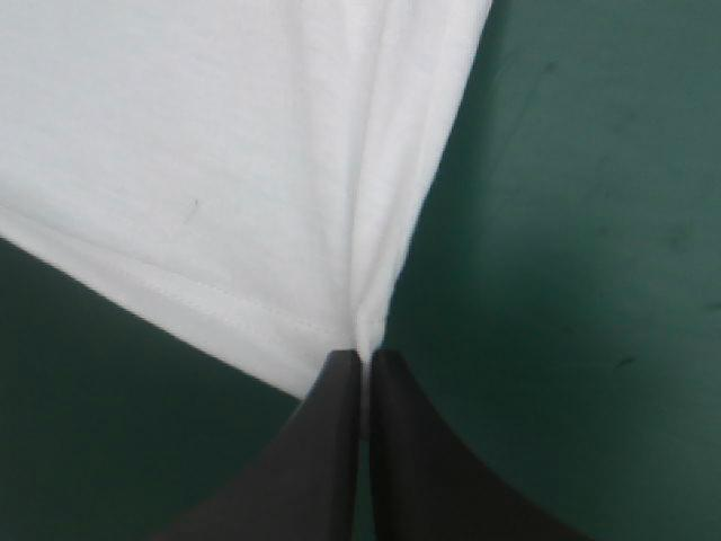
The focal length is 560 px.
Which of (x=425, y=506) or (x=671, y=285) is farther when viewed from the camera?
(x=671, y=285)

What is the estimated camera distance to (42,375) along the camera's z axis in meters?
0.231

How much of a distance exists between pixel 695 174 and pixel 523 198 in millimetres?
49

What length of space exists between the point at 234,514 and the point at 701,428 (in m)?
0.150

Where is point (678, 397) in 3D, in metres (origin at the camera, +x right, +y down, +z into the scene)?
(0.093, 0.045, 0.164)

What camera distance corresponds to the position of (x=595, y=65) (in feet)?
0.578

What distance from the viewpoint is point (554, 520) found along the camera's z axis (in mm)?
64

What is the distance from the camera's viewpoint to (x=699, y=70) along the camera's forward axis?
0.554ft

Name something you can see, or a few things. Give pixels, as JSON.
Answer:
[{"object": "cover", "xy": [327, 158]}, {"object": "stitched hem", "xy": [193, 295]}, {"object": "T-shirt", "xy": [204, 148]}]

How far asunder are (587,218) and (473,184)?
0.120ft

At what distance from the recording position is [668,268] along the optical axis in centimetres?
16.7

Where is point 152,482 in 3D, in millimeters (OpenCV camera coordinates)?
(-79, 91, 214)

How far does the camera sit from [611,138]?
17.5 centimetres

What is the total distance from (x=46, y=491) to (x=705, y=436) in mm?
242

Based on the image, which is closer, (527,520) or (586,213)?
(527,520)

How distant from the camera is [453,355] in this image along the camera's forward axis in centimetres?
18.5

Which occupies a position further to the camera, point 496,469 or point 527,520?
point 496,469

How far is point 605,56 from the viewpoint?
176mm
